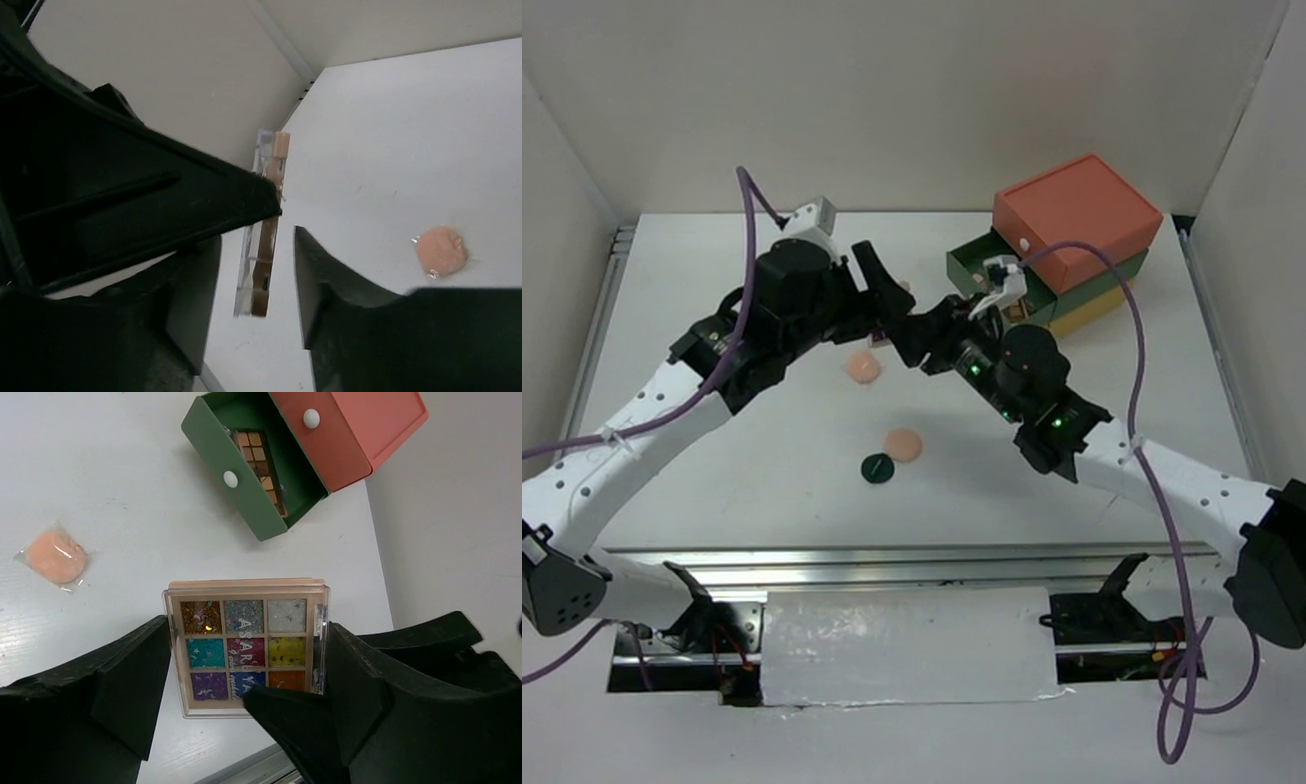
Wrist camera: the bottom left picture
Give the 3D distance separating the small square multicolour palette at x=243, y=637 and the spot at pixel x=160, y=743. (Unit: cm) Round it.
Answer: Close to 34cm.
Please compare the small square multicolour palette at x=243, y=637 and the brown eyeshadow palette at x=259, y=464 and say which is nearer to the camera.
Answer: It's the small square multicolour palette.
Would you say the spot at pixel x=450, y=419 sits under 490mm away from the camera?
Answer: No.
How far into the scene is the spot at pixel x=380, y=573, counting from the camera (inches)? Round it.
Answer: It's roughly 29in from the lens.
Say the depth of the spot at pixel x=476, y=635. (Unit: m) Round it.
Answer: I'd estimate 0.17m.
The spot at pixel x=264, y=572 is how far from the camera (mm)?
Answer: About 543mm from the camera.
